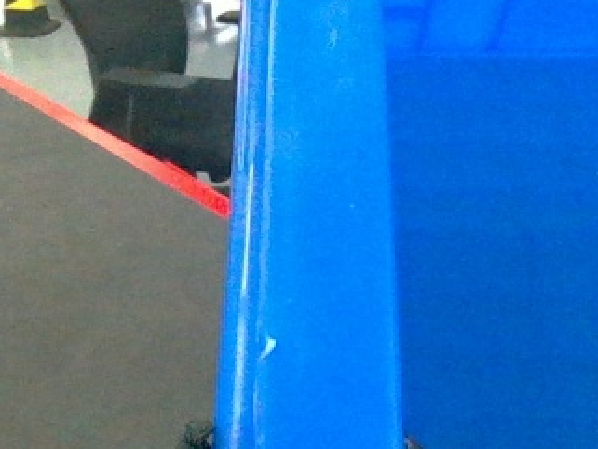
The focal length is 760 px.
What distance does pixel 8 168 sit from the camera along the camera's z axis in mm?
839

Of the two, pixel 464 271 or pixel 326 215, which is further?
pixel 464 271

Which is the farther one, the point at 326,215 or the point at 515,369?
the point at 515,369

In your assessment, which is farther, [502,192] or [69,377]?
[69,377]

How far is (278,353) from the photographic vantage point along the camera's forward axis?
81 millimetres

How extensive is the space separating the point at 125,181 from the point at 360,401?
76.3 centimetres

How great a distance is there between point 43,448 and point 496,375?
322 mm

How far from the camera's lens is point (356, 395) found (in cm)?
8.0

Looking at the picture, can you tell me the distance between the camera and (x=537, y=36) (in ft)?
0.987

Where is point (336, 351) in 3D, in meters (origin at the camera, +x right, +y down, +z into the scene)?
(0.004, 0.014, 0.082)

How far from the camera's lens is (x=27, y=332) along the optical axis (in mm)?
571

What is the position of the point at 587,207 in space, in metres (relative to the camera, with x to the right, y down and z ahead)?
(0.103, -0.005, 0.280)

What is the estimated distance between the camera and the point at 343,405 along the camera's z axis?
0.260 feet

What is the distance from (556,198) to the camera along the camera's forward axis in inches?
11.06

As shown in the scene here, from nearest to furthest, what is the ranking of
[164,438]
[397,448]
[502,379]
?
[397,448] → [502,379] → [164,438]

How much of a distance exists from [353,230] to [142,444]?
1.354 feet

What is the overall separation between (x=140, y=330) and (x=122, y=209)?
0.218 metres

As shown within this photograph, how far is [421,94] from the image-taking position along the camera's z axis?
0.300m

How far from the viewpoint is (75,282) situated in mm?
638

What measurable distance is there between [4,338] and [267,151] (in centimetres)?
53.0

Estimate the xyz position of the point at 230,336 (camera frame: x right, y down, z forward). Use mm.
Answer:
(-8, 13, 89)

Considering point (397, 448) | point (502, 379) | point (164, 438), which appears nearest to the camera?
point (397, 448)

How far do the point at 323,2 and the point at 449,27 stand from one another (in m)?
0.197
